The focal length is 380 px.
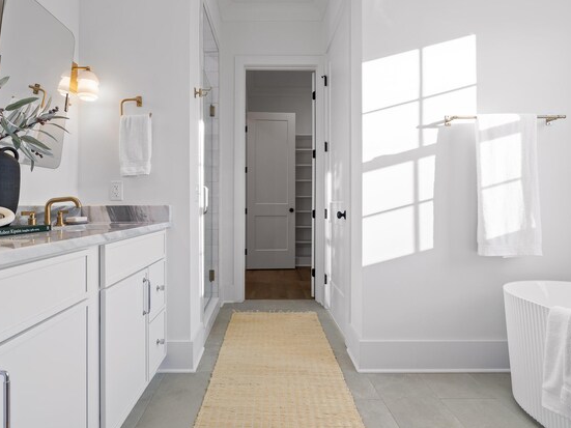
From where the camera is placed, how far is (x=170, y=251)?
2201mm

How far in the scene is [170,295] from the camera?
2201 mm

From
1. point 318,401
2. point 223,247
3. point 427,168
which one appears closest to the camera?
point 318,401

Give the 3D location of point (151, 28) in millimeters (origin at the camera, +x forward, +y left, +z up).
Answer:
(2160, 776, 1076)

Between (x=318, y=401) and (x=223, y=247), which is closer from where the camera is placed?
(x=318, y=401)

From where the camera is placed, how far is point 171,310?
7.23ft

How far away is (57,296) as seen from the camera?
1.05 metres

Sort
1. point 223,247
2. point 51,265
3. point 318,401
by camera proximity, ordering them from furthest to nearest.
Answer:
point 223,247
point 318,401
point 51,265

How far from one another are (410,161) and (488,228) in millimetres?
577

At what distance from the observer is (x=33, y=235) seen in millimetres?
1210

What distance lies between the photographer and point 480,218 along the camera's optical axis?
7.32 ft

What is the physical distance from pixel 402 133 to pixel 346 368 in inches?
57.6

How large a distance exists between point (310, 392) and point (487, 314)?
118 centimetres

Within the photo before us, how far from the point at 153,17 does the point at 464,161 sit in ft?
6.61

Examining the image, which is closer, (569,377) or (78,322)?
(78,322)

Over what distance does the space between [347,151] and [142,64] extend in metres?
1.46

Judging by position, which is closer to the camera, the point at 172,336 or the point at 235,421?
the point at 235,421

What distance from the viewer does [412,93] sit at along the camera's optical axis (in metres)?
2.30

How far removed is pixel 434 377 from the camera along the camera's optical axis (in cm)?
224

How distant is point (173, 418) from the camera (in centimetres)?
175

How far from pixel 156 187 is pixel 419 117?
63.2 inches

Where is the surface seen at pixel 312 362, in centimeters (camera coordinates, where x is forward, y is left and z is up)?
(241, -17, -93)

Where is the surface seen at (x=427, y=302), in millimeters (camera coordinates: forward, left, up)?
(2322, -850, -529)
